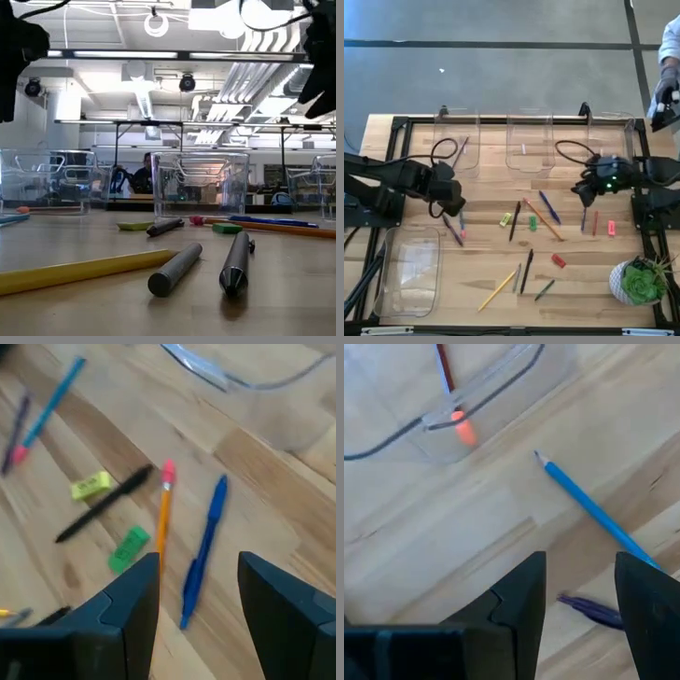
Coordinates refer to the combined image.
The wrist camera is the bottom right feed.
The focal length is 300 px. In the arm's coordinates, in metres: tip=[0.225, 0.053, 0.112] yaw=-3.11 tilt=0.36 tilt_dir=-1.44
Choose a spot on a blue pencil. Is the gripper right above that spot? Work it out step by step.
Blue pencil: pixel (594, 512)
Spot straight below the gripper: (577, 540)
Gap right in the picture: about 0.013 m
Gap up in the picture: about 0.023 m
Picture right, in the arm's axes = (cos(yaw), sin(yaw)) = (cos(-3.11), sin(-3.11)) = (-1.000, -0.032)
Picture up, in the arm's axes = (-sin(yaw), cos(yaw)) = (0.032, -1.000)
Move = gap right * picture right + gap up * picture up = 0.013 * (-1.000, -0.032) + 0.023 * (0.032, -1.000) = (-0.012, -0.023) m
New position = tip + move = (0.225, 0.053) + (-0.012, -0.023) = (0.213, 0.030) m
Length of the move = sqrt((-0.012)^2 + (-0.023)^2) = 0.026 m
Lined up (within 0.02 m)? 0.026 >= 0.02, so no
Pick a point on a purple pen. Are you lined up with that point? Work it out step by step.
Purple pen: pixel (589, 610)
Spot straight below the gripper: (577, 540)
Gap right in the picture: about 0.009 m
Gap up in the picture: about -0.055 m
Picture right, in the arm's axes = (cos(yaw), sin(yaw)) = (cos(-3.11), sin(-3.11)) = (-1.000, -0.032)
Picture up, in the arm's axes = (-sin(yaw), cos(yaw)) = (0.032, -1.000)
Move = gap right * picture right + gap up * picture up = 0.009 * (-1.000, -0.032) + (-0.055) * (0.032, -1.000) = (-0.011, 0.055) m
New position = tip + move = (0.225, 0.053) + (-0.011, 0.055) = (0.214, 0.108) m
Length of the move = sqrt((-0.011)^2 + 0.055^2) = 0.056 m
Lined up (within 0.02 m)? 0.056 >= 0.02, so no
